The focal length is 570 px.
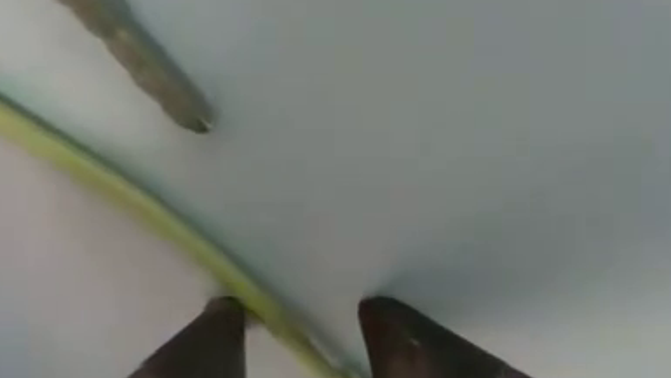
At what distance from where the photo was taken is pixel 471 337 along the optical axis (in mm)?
111

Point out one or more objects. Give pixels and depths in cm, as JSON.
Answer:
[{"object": "thin green stem", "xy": [7, 112], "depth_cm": 7.0}]

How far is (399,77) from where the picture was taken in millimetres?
72

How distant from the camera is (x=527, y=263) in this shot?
0.316 ft

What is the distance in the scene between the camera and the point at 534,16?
68 mm

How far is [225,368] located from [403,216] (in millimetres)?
35

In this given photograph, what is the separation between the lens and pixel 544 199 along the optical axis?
0.284ft

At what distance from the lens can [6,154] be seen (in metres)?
0.078

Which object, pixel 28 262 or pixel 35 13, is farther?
pixel 28 262

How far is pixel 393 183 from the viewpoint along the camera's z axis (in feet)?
0.272

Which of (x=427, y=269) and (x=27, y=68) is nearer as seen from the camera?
(x=27, y=68)

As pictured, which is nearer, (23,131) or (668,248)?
(23,131)

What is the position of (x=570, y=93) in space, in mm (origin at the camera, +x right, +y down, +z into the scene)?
(29, -12, 75)

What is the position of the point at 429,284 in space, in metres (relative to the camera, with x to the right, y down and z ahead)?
(0.016, 0.017, 0.100)

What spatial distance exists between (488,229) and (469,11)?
36 mm

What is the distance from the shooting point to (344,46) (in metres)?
0.069

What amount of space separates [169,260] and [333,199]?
0.102 ft

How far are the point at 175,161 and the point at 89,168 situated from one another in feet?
0.041
